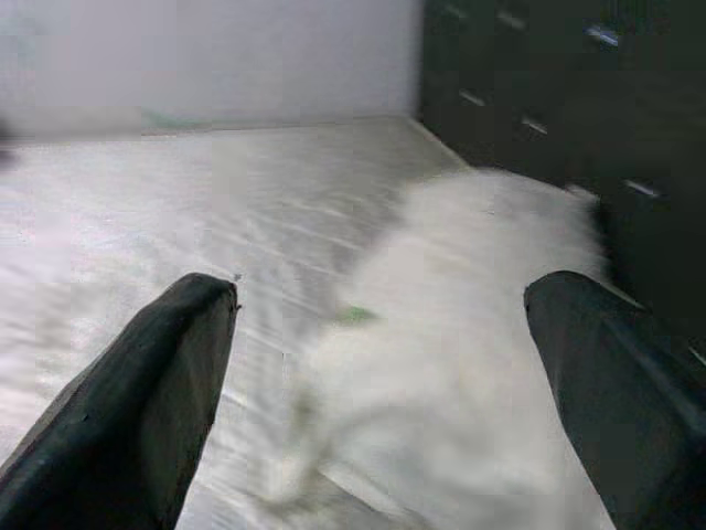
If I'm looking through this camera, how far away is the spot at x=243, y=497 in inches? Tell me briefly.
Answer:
About 17.4 inches.
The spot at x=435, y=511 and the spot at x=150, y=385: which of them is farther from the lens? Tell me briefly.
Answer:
The spot at x=435, y=511, by depth.
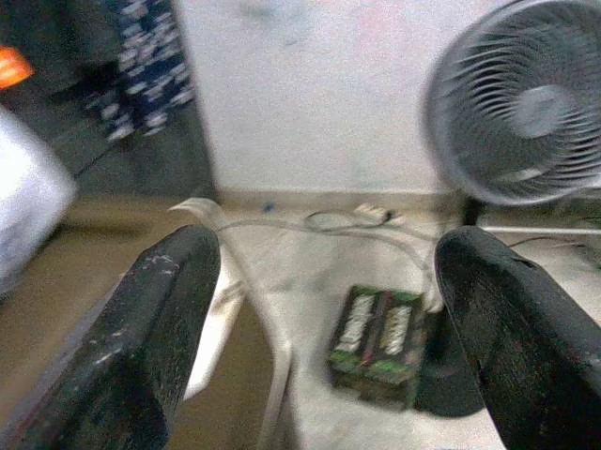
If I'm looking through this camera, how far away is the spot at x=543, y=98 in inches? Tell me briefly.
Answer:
About 18.5 inches.
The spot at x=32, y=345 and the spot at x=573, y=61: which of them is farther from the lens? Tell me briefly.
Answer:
The spot at x=573, y=61, by depth.
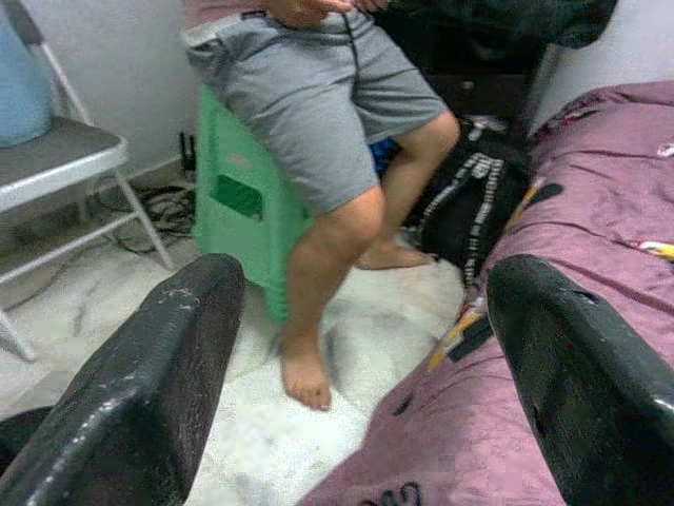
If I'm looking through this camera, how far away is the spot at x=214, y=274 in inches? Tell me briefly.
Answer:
About 3.3 inches.
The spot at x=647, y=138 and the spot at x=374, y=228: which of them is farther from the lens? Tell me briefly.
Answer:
The spot at x=647, y=138, by depth.
